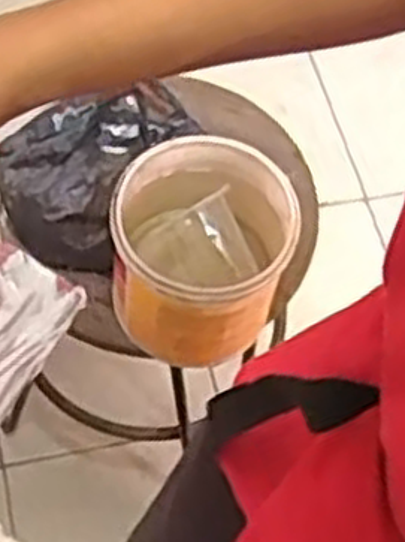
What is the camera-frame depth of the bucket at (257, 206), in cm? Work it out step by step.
Opposite edges: (201, 135), (201, 368)
Actual size parallel to the image plane ≈ 20.7 cm
Size in pixels = 368 − 135 = 233 px
Focal length ≈ 1050 px
Depth = focal length × actual size / size in pixels = 1050 × 20.7 / 233 = 93.3 cm
